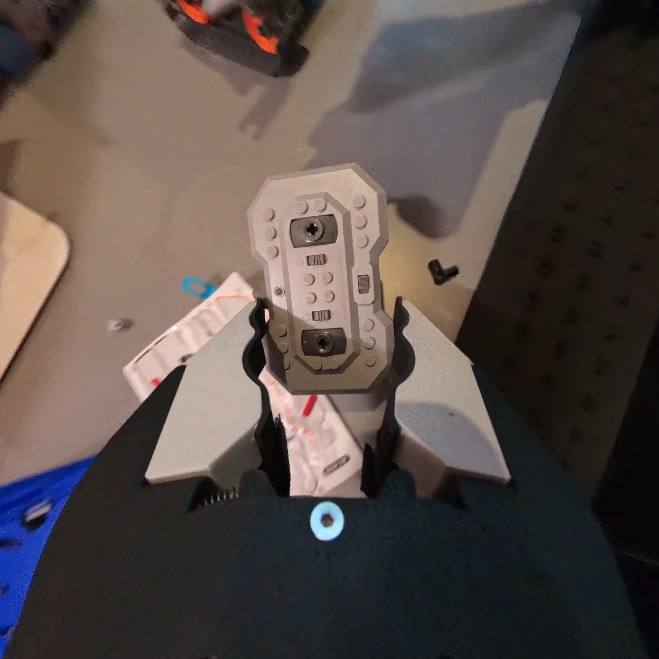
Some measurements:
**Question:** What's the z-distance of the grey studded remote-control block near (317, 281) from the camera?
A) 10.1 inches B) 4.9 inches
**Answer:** B) 4.9 inches

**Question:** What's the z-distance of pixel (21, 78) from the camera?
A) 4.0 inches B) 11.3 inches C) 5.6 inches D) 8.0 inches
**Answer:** B) 11.3 inches

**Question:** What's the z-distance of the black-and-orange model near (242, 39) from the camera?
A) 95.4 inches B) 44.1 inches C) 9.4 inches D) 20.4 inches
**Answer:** C) 9.4 inches

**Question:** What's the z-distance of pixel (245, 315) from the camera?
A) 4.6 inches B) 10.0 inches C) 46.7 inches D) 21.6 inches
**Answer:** A) 4.6 inches

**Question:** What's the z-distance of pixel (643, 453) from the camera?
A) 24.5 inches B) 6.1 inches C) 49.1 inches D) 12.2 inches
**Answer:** B) 6.1 inches

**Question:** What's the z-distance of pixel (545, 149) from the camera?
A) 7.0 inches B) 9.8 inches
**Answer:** A) 7.0 inches

